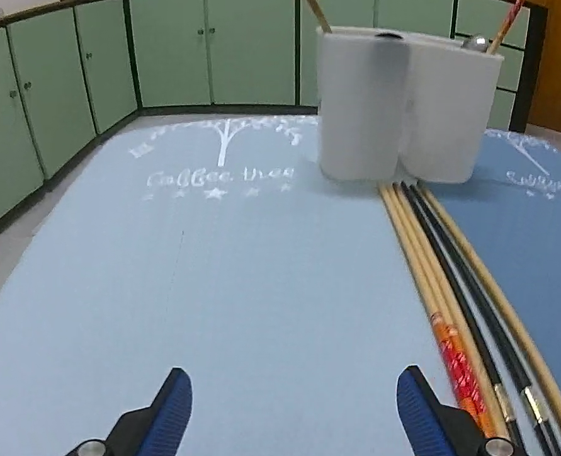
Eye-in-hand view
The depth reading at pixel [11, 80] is 111.8 cm.
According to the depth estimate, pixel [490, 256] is 23.8 cm from the camera.
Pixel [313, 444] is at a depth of 14.0 cm.
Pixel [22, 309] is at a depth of 20.5 cm.
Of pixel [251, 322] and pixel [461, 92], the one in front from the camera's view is pixel [251, 322].
